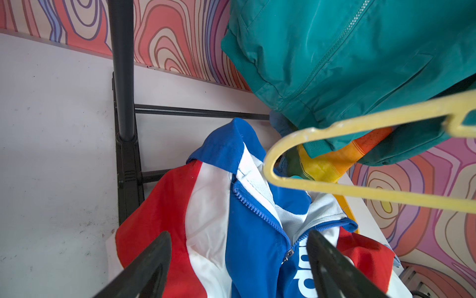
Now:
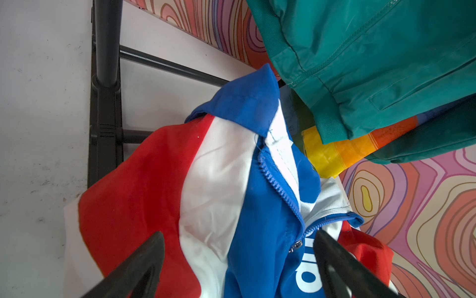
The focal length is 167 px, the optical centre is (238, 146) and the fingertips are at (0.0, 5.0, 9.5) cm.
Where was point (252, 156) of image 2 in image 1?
[230, 188]
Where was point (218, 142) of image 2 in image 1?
[206, 180]
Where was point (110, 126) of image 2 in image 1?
[132, 172]
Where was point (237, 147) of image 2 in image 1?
[219, 183]
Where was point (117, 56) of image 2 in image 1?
[133, 115]
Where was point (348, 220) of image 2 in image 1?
[342, 226]
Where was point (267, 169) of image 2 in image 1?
[241, 196]
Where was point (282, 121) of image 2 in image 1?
[248, 159]
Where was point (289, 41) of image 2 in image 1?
[266, 78]
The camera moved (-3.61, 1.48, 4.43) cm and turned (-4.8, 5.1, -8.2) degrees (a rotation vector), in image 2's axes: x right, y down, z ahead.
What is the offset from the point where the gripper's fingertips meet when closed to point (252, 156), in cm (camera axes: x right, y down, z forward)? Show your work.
Same point in image 1: (230, 188)
Lens distortion: small
Corrected for the turn = (230, 188) rotated by (4.8, -5.1, 8.2) degrees = (210, 171)
Shift in x = 210 − 252 = -42 px
Pixels from centre = 210 − 238 = -28 px
Depth = (focal length × move right − pixels from centre × move ahead) ÷ shift = (167 × (-3.61) − (-28) × 4.43) ÷ (-42) = (-602.87 − (-124.04)) ÷ (-42) = -478.83 ÷ (-42) = 11.4 cm
Right of the camera = (x − centre x) × depth ÷ focal length = (252 − 238) × 11.4 ÷ 167 = 1.0 cm
Down from the camera = (y − centre y) × depth ÷ focal length = (156 − 146) × 11.4 ÷ 167 = 0.7 cm
Offset = (right, down, depth) − fingertips = (1.0, 0.7, 11.4) − (0.0, 5.0, 9.5) = (1.0, -4.3, 1.9) cm
Is that point where the fingertips would close? no
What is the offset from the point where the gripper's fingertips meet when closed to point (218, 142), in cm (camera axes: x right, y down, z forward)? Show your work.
Same point in image 1: (206, 180)
Lens distortion: small
Corrected for the turn = (206, 180) rotated by (4.8, -5.1, 8.2) degrees = (187, 160)
Shift in x = 187 − 218 = -31 px
Pixels from centre = 187 − 238 = -51 px
Depth = (focal length × move right − pixels from centre × move ahead) ÷ shift = (167 × (-3.61) − (-51) × 4.43) ÷ (-31) = (-602.87 − (-225.93)) ÷ (-31) = -376.94 ÷ (-31) = 12.2 cm
Right of the camera = (x − centre x) × depth ÷ focal length = (218 − 238) × 12.2 ÷ 167 = -1.5 cm
Down from the camera = (y − centre y) × depth ÷ focal length = (142 − 146) × 12.2 ÷ 167 = -0.3 cm
Offset = (right, down, depth) − fingertips = (-1.5, -0.3, 12.2) − (0.0, 5.0, 9.5) = (-1.5, -5.3, 2.7) cm
Is that point where the fingertips would close? no
